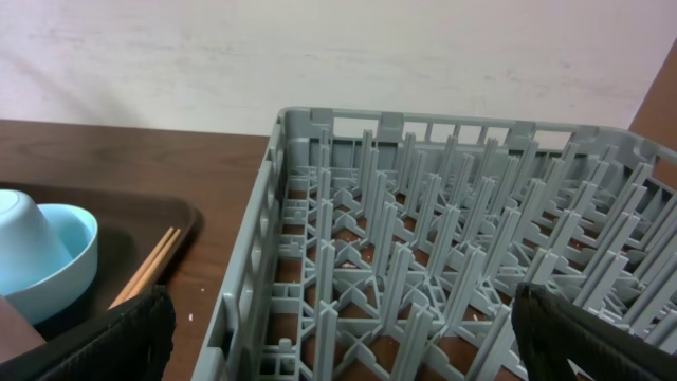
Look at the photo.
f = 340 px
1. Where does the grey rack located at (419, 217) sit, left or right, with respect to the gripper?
right
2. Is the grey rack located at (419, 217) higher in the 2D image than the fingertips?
yes
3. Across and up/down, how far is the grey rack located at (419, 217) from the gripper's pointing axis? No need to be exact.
right by 9 centimetres, down by 10 centimetres
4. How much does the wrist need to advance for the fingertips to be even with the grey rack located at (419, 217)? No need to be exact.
24 centimetres
